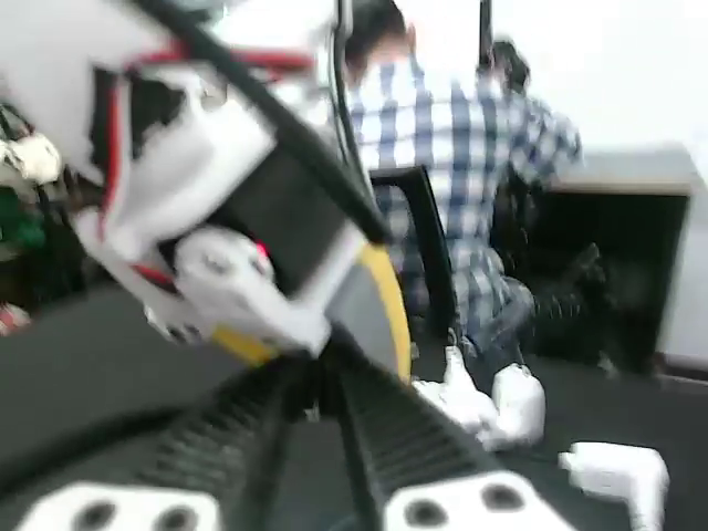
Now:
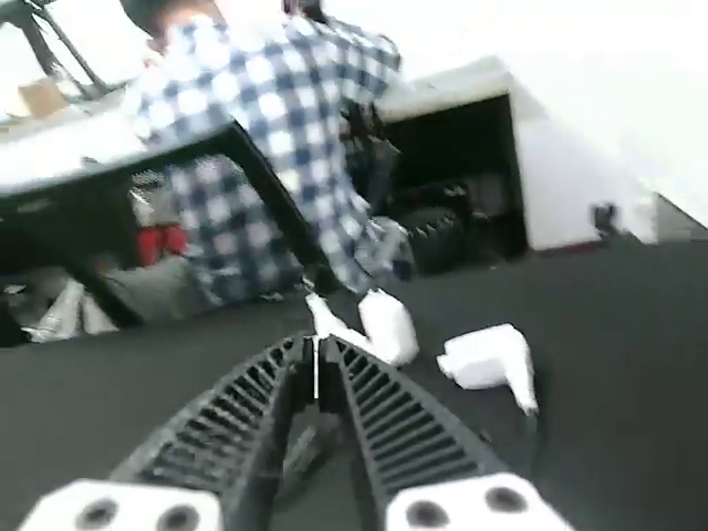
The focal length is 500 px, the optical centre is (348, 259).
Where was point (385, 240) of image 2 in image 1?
[512, 305]
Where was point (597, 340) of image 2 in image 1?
out of view
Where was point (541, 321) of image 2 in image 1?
[682, 456]
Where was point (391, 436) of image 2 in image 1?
on the gripper
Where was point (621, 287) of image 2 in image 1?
out of view
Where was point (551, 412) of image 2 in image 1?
out of view
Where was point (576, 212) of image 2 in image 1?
out of view
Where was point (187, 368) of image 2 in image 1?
hidden
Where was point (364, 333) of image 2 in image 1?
[494, 402]
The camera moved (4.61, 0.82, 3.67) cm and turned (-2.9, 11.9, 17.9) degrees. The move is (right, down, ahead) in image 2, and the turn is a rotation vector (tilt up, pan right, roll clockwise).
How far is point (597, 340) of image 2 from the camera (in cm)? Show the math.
Same point in image 1: out of view, so can't triangulate
Depth by eye ≈ 33.7 cm
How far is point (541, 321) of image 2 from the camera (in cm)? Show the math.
Same point in image 1: (682, 456)
Lens distortion: small
With the camera's turn undone = (682, 456) rotated by (2.9, -11.9, -17.9) degrees = (580, 325)
Shift in x = 580 - 541 = 39 px
Pixels from centre = 580 - 348 = 232 px
Depth = (focal length · move right - pixels from centre · move ahead) / shift = (500 · 4.61 - 232 · 3.67) / 39 = (2305 - 851.44) / 39 = 1453.56 / 39 = 37.3 cm
